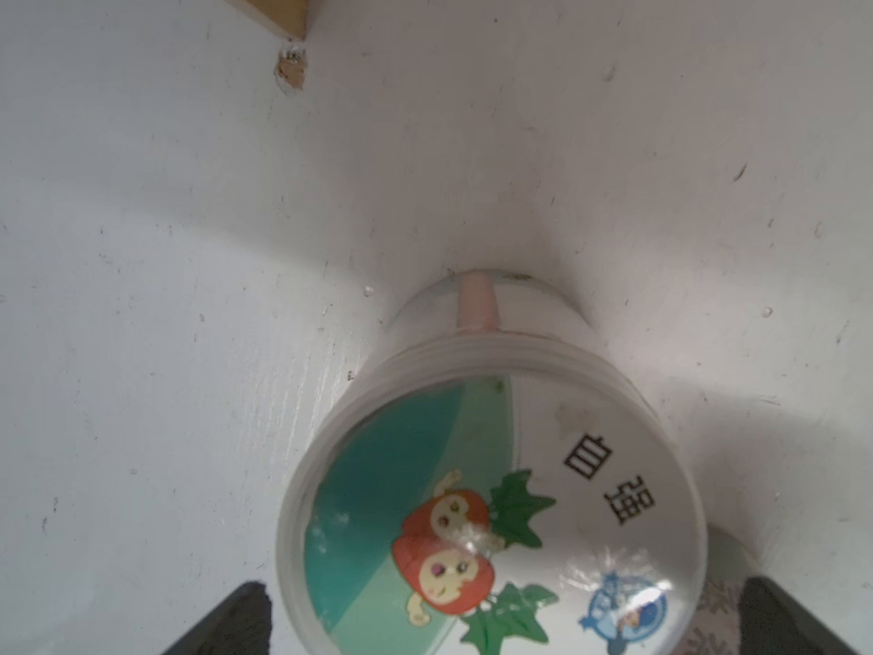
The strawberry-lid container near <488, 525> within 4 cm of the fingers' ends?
Yes

